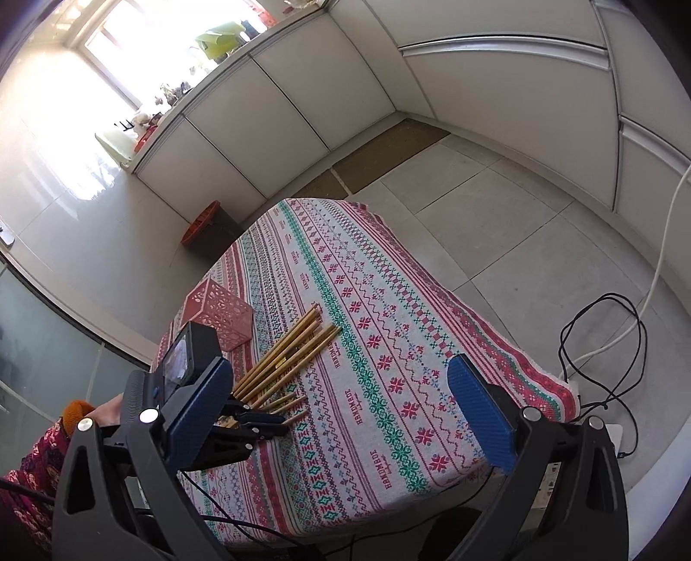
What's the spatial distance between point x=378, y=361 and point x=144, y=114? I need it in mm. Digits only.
1982

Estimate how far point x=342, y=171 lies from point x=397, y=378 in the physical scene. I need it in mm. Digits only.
1119

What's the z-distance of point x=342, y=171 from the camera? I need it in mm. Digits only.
1168

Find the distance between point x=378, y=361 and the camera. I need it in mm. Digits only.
259

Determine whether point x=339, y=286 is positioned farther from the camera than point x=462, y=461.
yes

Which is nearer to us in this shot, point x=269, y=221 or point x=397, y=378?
point x=397, y=378

